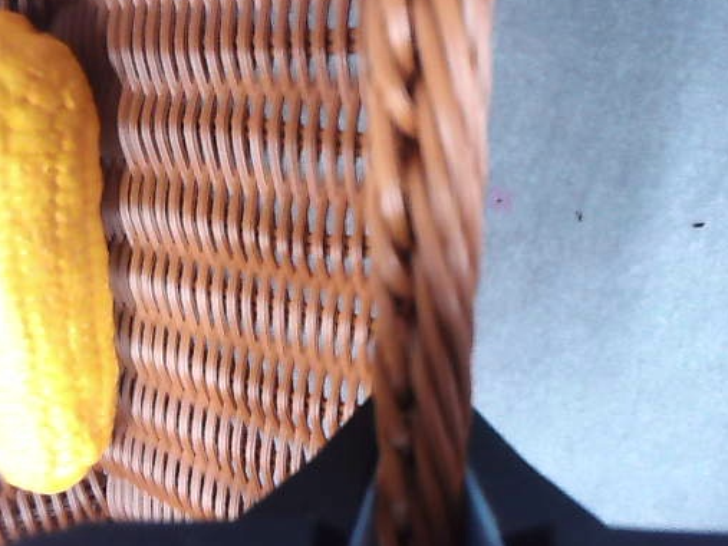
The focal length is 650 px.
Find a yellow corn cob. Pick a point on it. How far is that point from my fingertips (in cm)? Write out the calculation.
Where the fingertips would meet: pixel (422, 400), depth ≈ 13.4 cm
Yellow corn cob: pixel (32, 240), depth ≈ 18.4 cm
Forward = object depth - fingertip depth = 18.4 - 13.4 = 5.0 cm
Right of the fingertips ≈ -11.1 cm
Down from the fingertips ≈ -3.6 cm
Total distance = √(forward² + right² + down²) = √(5.0² + (-11.1)² + (-3.6)²) = 12.7 cm
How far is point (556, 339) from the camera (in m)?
0.32
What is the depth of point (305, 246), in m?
0.17
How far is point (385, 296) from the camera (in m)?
0.09
